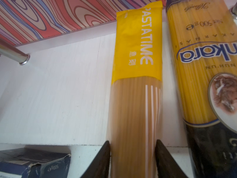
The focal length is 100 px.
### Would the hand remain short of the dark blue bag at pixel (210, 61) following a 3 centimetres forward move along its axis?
Yep.

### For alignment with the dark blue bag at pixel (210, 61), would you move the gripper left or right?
right

